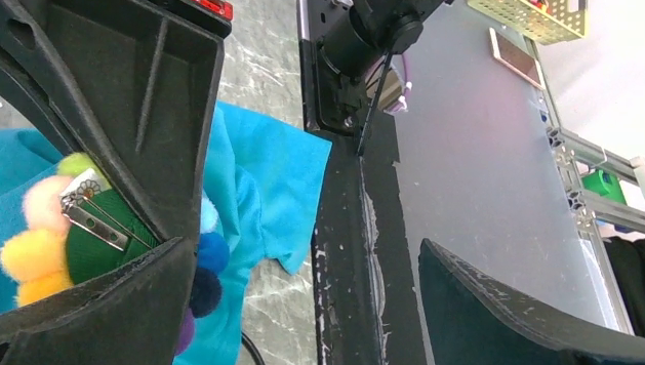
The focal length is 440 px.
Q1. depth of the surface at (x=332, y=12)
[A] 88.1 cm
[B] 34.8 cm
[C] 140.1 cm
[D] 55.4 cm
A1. D

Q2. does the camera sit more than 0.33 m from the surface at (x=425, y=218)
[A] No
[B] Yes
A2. B

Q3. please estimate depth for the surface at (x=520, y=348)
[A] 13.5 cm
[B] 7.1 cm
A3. B

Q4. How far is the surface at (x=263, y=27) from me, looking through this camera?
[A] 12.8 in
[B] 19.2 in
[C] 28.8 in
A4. B

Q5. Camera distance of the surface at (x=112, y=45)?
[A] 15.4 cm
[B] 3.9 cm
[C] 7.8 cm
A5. A

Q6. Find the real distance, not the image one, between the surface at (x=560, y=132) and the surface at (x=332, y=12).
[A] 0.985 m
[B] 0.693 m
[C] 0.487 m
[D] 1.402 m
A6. C

